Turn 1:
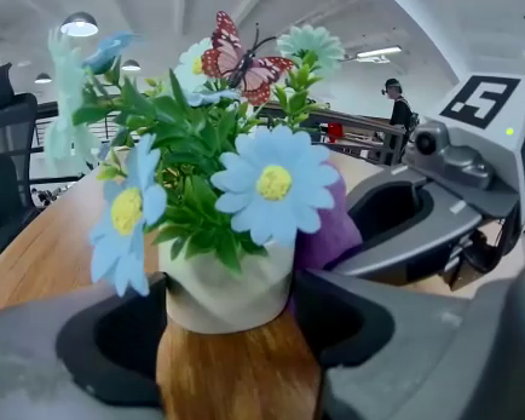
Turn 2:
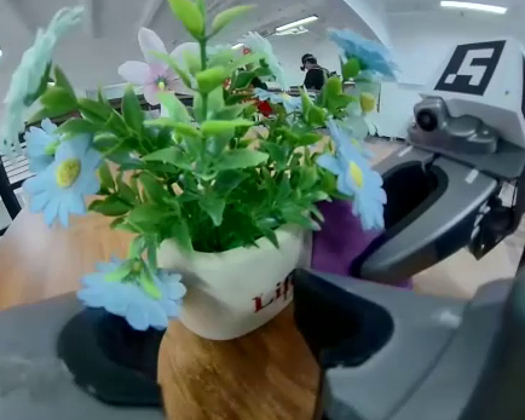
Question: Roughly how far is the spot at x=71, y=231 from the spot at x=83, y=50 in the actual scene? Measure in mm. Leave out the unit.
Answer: 6123

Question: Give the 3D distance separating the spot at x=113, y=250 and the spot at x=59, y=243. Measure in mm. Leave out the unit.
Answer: 104

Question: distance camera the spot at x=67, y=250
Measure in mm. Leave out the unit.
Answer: 161

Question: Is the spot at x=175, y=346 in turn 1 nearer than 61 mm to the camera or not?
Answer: no

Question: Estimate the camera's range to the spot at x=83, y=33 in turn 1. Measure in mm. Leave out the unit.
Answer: 937

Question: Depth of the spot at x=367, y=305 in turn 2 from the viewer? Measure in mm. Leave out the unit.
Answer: 66

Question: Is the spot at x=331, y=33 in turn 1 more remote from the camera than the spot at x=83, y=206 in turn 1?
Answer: yes

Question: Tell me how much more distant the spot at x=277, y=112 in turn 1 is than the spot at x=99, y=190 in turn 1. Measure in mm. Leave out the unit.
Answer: 692

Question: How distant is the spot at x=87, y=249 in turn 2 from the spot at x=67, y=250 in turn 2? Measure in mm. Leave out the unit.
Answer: 36

